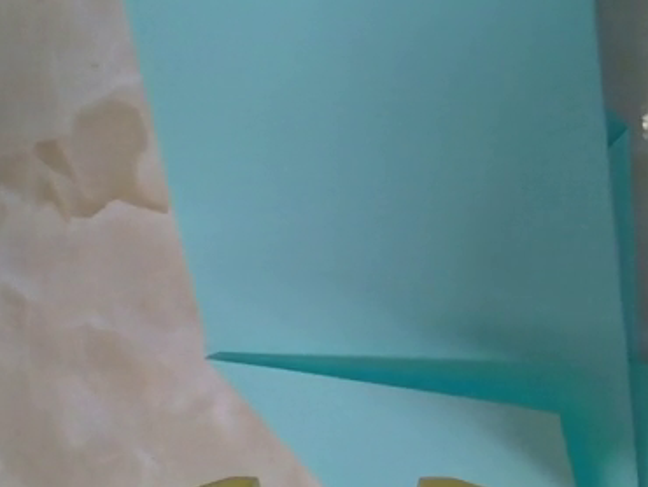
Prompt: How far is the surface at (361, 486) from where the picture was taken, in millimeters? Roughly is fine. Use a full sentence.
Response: The distance from the camera to the surface at (361, 486) is 139 mm.

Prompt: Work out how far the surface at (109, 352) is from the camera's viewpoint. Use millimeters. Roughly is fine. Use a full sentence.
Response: The distance between the lens and the surface at (109, 352) is 175 mm.

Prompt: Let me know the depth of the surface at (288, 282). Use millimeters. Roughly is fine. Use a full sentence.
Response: The surface at (288, 282) appears at a camera distance of 138 mm.

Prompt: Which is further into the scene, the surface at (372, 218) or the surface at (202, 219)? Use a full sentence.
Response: Of the surface at (372, 218) and the surface at (202, 219), the one with the larger depth is the surface at (202, 219).

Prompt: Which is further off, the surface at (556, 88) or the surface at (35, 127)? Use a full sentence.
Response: Between the surface at (556, 88) and the surface at (35, 127), the greater distance from the camera belongs to the surface at (35, 127).

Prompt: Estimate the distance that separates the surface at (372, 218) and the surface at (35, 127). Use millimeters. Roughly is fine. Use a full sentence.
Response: A straight line from the surface at (372, 218) to the surface at (35, 127) would be 98 mm long.

